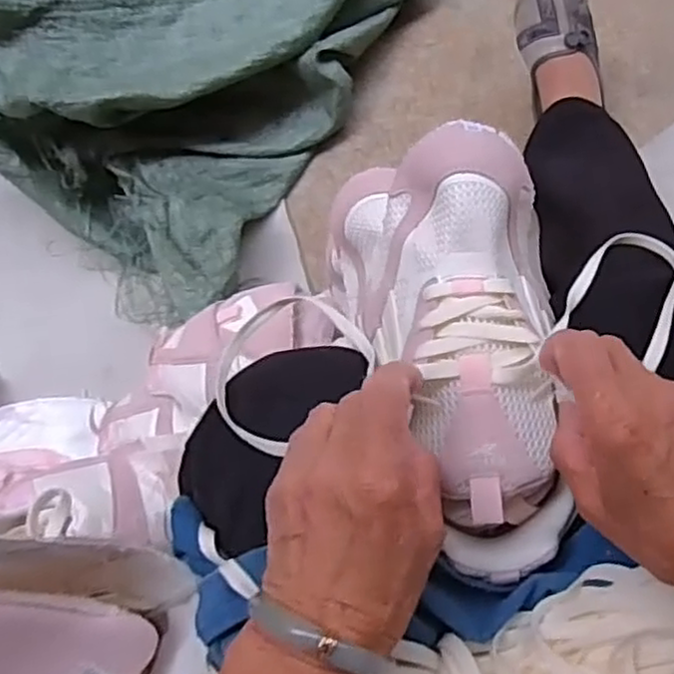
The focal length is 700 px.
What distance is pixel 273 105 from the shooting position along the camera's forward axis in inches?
32.89

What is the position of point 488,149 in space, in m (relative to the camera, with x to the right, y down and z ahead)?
(0.086, -0.107, 0.375)

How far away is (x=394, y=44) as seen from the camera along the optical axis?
85.2cm

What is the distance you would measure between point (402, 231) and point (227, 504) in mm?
177

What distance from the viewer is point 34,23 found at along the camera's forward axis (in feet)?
2.436

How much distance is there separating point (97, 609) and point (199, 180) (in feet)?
1.632

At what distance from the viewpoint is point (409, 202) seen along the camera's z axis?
39.4 centimetres

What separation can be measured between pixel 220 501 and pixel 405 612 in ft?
0.496

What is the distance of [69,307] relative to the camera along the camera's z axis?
0.865m

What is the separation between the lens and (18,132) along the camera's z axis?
2.656 feet

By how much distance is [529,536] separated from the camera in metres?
0.384

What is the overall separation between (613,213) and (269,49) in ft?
1.467

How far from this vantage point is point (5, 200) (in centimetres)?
89.5

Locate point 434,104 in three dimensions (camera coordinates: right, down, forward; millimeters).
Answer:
(120, -284, 811)

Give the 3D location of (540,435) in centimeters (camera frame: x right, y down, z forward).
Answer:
(10.7, 4.8, 35.4)

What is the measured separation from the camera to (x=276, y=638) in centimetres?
30.5
